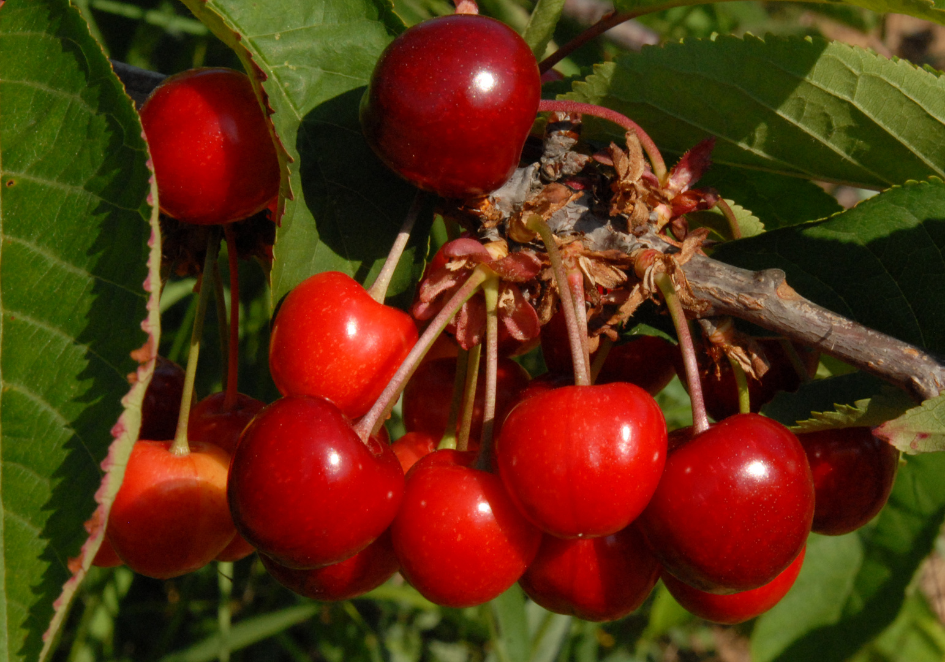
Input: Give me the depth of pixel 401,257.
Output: Around 6.4 inches.
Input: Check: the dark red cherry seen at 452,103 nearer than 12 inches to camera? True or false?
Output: true
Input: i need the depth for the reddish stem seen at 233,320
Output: Approximately 7.0 inches.
